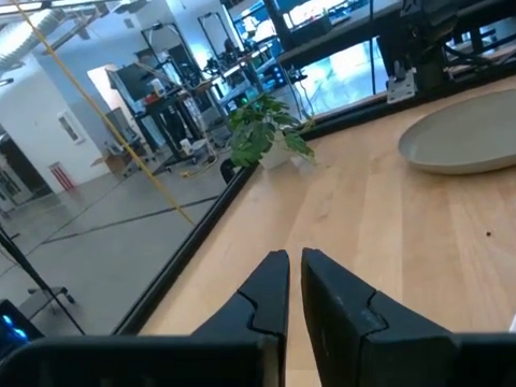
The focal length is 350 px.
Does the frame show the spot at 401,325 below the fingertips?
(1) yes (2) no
(1) yes
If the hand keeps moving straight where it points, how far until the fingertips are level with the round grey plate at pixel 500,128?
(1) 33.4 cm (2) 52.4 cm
(1) 33.4 cm
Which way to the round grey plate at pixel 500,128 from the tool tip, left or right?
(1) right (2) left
(1) right
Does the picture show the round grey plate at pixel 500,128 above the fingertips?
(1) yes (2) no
(1) yes
